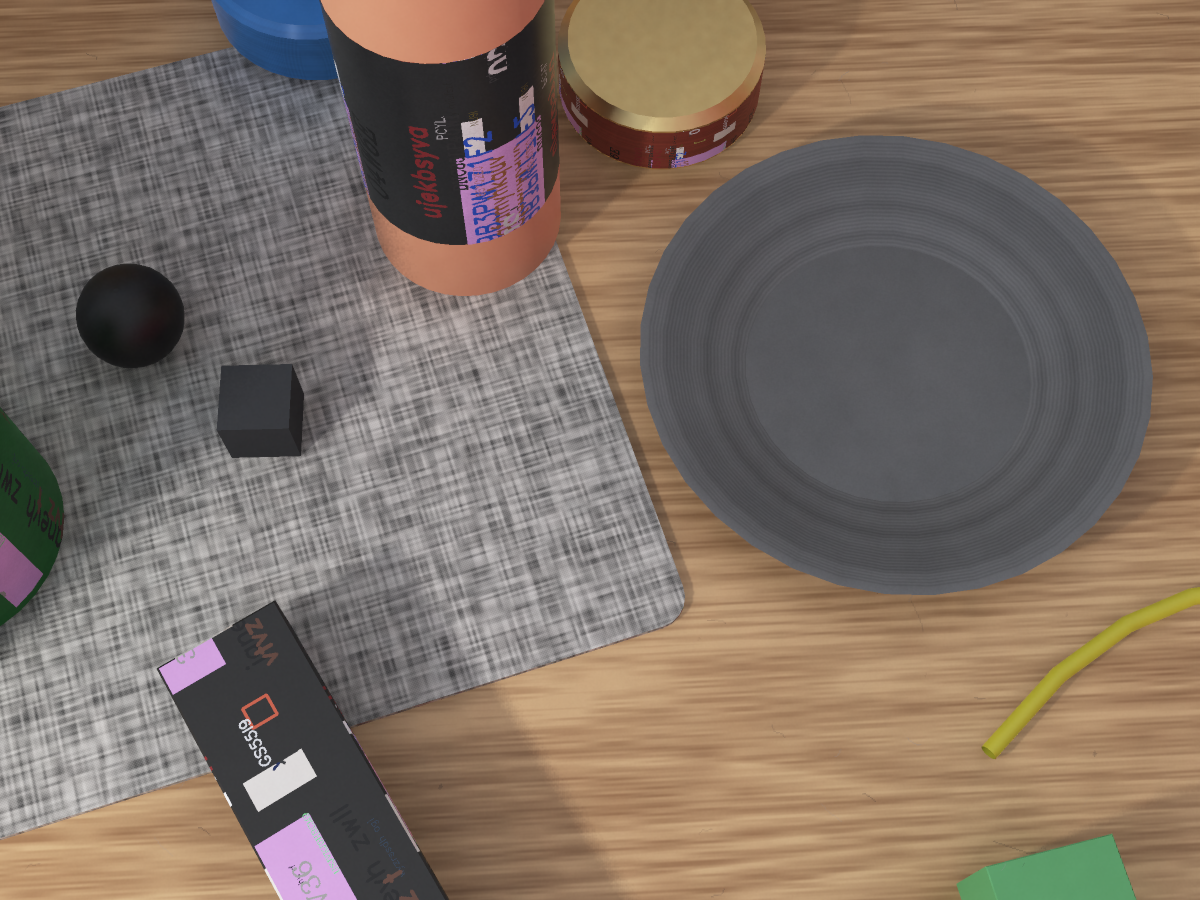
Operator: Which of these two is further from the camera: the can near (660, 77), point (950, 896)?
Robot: the can near (660, 77)
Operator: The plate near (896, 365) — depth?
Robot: 60.6 cm
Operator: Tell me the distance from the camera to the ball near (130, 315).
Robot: 57.2 cm
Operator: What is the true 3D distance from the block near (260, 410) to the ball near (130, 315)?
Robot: 6.0 cm
